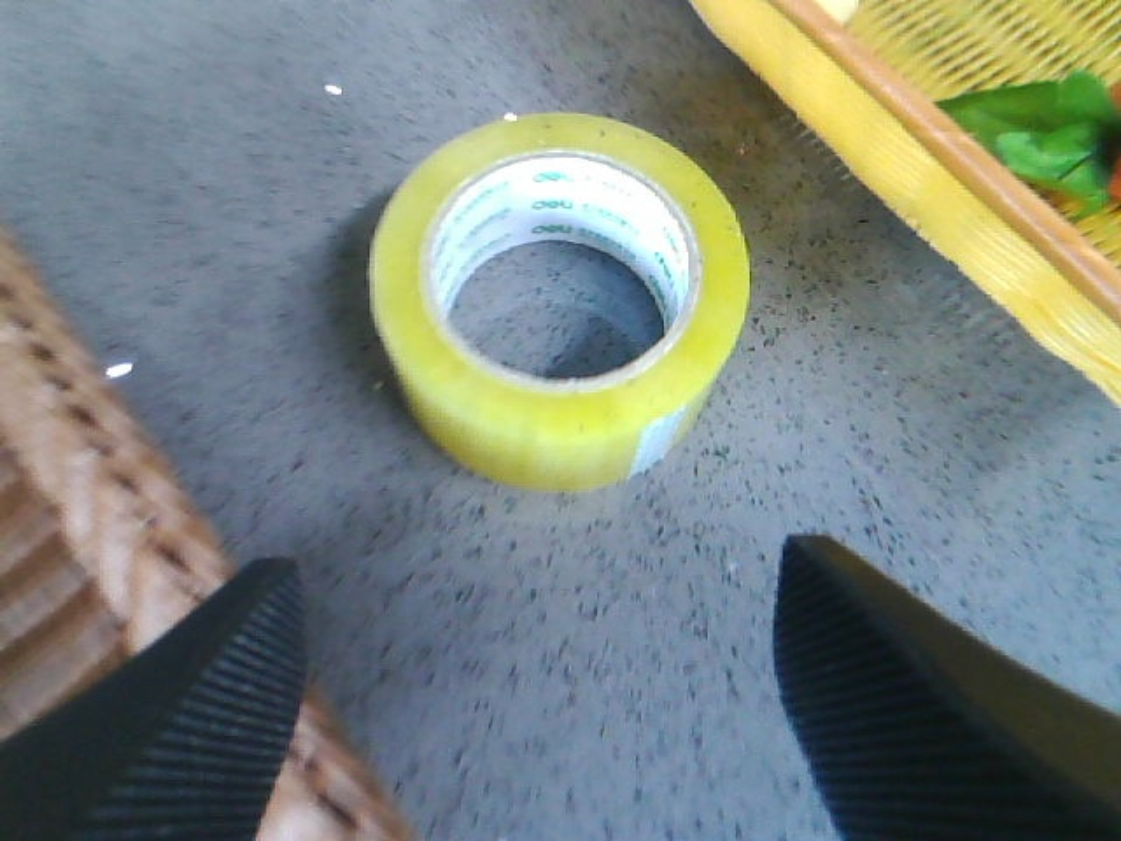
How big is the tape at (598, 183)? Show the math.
Actual span ≈ 12.1 cm
Edge pixels: (465, 465), (634, 128)
Span in pixels = √((634 - 465)² + (465 - 128)²) = 377 px
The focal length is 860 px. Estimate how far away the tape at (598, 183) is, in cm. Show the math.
Depth = focal length · actual span / span in pixels = 860 · 12.1 / 377 = 27.6 cm
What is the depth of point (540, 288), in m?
0.31
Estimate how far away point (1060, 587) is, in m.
0.26
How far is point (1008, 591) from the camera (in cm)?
26.3
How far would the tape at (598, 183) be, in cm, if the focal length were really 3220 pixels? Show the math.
Depth = focal length · actual span / span in pixels = 3220 · 12.1 / 377 = 103.3 cm
